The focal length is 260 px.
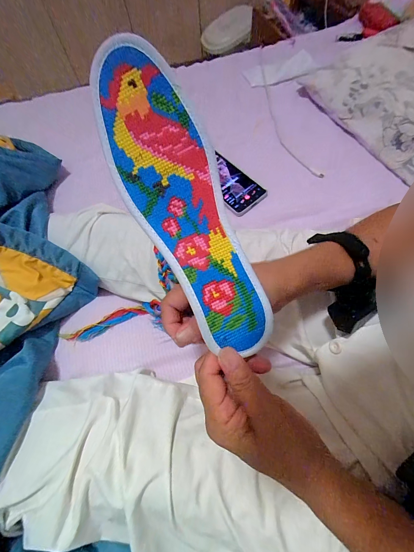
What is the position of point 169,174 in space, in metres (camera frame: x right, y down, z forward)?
(-0.029, -0.077, 0.196)

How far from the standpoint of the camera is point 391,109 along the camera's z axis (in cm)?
49.2

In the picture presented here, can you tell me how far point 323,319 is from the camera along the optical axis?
13.05 inches

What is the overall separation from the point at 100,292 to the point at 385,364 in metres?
0.396

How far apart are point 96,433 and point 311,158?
59.8cm

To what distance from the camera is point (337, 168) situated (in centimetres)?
51.9

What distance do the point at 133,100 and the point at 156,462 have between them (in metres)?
0.309

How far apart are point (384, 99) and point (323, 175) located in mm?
190

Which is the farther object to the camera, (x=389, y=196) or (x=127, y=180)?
(x=389, y=196)

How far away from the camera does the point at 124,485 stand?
9.13 inches

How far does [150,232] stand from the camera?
19.8 cm

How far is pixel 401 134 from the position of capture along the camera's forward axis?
0.485 metres

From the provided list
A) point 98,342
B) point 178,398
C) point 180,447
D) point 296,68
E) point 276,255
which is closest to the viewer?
point 180,447

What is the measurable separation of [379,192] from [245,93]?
0.429 meters

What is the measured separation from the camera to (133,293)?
40.3cm

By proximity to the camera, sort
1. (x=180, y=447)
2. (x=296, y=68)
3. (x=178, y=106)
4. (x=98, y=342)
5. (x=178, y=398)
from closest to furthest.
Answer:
(x=178, y=106), (x=180, y=447), (x=178, y=398), (x=98, y=342), (x=296, y=68)

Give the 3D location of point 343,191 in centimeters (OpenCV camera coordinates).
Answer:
(26.7, -16.5, 50.3)

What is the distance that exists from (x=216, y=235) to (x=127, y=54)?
0.135 meters

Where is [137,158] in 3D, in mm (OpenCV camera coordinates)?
(-52, -88, 193)

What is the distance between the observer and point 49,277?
39.9 cm

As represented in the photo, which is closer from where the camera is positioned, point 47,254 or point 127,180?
point 127,180

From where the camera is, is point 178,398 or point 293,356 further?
point 293,356

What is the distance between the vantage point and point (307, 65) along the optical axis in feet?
2.276
